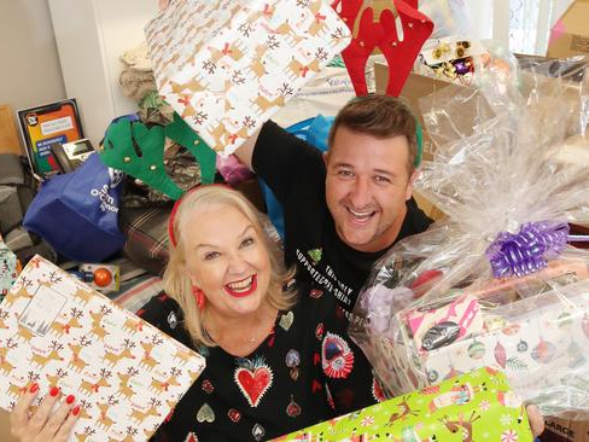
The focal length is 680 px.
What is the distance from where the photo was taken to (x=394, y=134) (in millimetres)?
1542

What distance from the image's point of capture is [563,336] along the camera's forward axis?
1.11 m

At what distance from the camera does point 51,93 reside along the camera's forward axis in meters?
3.41

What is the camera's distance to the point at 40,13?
3275mm

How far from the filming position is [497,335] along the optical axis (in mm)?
1092

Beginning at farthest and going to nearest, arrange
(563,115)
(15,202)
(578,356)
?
(15,202)
(563,115)
(578,356)

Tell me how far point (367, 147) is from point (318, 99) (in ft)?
3.78

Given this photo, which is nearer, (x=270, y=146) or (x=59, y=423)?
(x=59, y=423)

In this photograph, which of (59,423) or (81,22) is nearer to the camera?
(59,423)

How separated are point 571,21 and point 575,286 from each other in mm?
1308

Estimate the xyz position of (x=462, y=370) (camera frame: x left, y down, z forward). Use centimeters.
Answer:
(-27, 24, 110)

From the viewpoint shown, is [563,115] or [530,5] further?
[530,5]

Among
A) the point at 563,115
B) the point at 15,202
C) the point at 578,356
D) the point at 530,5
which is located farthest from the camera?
the point at 530,5

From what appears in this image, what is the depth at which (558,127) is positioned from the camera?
1.31 metres

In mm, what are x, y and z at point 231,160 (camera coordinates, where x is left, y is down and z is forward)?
(211, -203, 2249)

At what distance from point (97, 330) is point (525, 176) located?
82cm

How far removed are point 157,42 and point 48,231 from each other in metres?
1.20

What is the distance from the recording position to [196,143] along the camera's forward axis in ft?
5.36

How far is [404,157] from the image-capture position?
1.57m

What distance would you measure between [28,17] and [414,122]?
7.89 feet

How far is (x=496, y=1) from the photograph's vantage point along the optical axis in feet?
10.6

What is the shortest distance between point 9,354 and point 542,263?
0.96 m

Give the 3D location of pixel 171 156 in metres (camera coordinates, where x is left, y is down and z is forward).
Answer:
(0.44, -0.23, 2.40)
